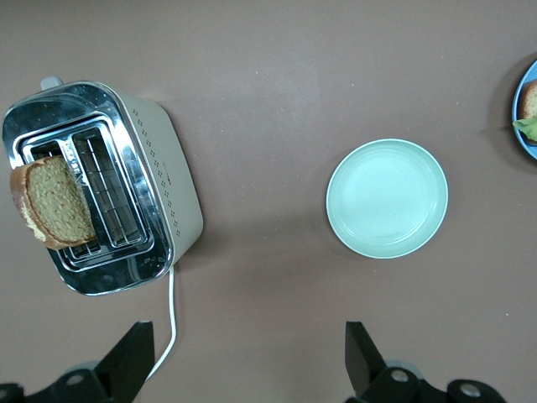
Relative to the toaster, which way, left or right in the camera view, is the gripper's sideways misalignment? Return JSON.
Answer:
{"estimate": "right"}
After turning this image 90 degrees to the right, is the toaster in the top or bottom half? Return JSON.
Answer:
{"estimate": "top"}
